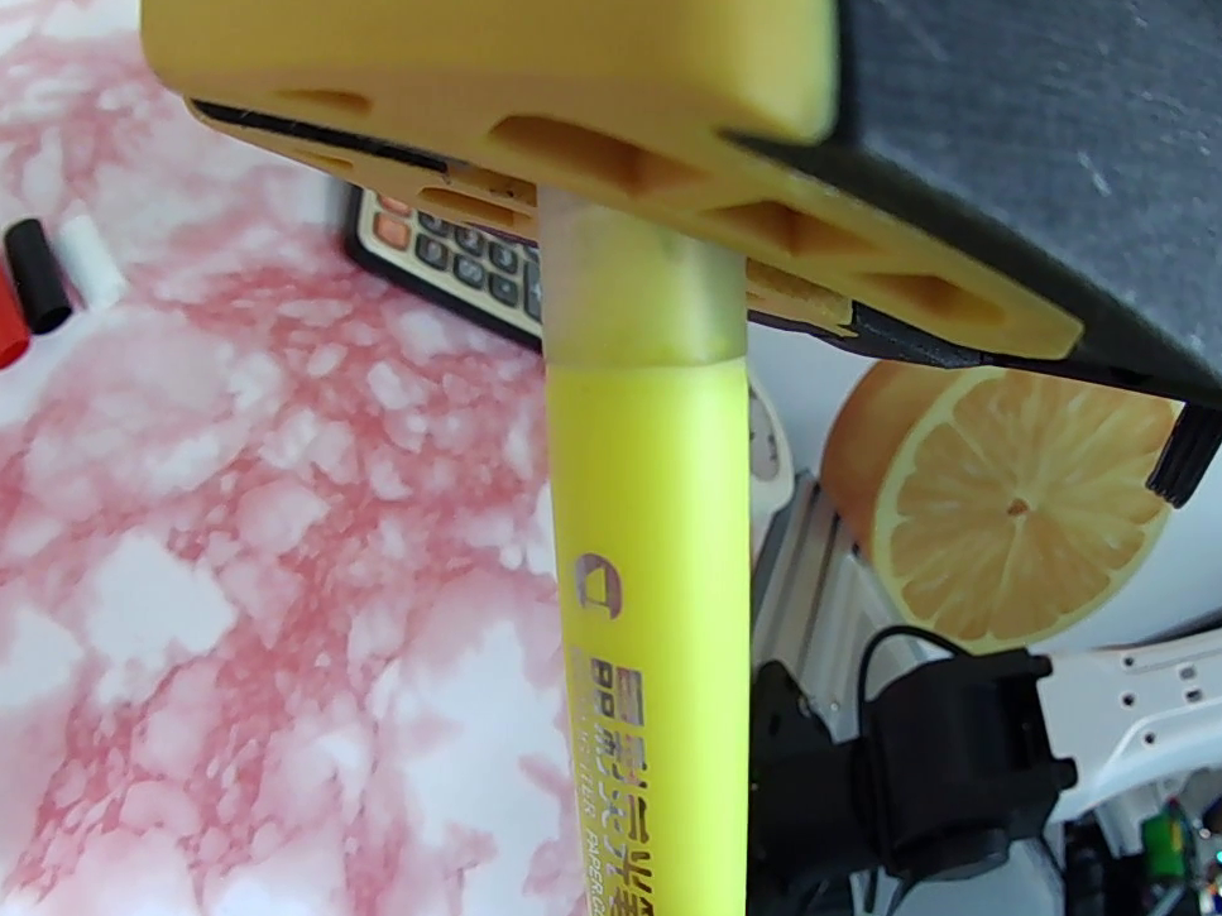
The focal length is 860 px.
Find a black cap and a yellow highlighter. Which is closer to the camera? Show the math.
Black cap: at (34, 271), depth ≈ 18.3 cm
Yellow highlighter: at (641, 302), depth ≈ 5.5 cm
Compare the depths: 5.5 < 18.3
Closer to the camera: yellow highlighter
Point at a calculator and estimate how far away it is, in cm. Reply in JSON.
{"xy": [473, 271], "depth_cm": 35.8}
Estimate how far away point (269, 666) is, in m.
0.230
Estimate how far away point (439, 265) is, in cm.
33.9
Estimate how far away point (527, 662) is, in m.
0.322
